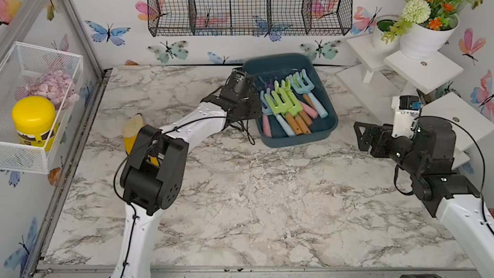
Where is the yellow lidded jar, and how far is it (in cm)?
(34, 115), 64.5 cm
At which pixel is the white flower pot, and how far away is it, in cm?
(422, 42), 89.4 cm
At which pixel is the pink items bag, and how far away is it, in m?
(58, 87), 0.705 m
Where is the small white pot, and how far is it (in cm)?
(380, 24), 104.2 cm
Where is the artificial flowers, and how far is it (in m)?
(439, 10), 0.843 m
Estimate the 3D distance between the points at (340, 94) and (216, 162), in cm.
49.2
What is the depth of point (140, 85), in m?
1.207
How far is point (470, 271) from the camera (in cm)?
82.7
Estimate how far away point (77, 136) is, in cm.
112.4
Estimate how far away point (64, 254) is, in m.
0.840
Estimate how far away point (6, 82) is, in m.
0.746
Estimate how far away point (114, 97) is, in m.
1.171
